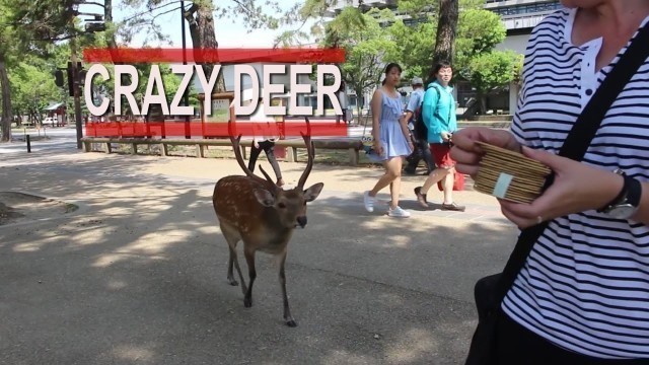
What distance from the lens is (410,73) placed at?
130ft

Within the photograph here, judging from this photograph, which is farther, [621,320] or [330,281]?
[330,281]

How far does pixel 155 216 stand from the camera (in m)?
7.86

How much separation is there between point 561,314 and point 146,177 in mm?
11752

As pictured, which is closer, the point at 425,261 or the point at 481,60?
the point at 425,261

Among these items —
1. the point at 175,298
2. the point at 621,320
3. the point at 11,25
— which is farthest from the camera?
the point at 11,25

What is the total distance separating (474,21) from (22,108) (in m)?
50.9

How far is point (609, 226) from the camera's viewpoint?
4.11ft

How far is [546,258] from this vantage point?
4.52ft

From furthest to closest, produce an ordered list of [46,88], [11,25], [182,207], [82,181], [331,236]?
[46,88] > [11,25] > [82,181] > [182,207] > [331,236]

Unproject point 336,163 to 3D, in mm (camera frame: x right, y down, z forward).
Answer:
(261, -419, 12828)

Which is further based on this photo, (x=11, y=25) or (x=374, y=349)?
(x=11, y=25)

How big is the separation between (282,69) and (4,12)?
1221 cm

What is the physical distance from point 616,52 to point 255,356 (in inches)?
112

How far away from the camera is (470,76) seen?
3947 centimetres

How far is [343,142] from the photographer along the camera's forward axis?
12.5 meters

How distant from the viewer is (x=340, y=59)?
31.1 m

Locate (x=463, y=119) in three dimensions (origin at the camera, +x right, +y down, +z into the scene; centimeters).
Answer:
(1025, -466, 4222)

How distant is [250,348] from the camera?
12.0 feet

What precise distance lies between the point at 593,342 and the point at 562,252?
0.70ft

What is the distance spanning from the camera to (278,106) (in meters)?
19.2

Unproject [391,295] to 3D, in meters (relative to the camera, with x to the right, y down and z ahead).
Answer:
(0.52, 0.88, 4.45)
